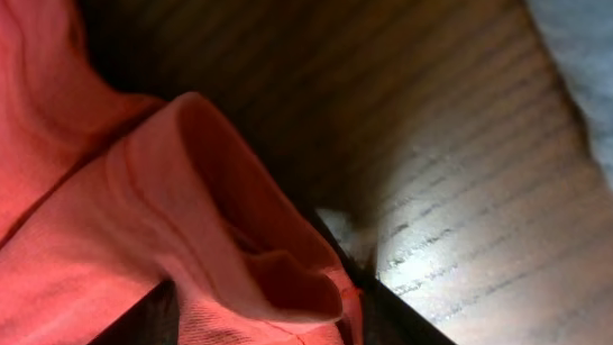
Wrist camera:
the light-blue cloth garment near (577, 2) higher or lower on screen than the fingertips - higher
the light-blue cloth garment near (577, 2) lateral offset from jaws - 4.4 centimetres to the right
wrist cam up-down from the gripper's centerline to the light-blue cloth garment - 7.2 centimetres up
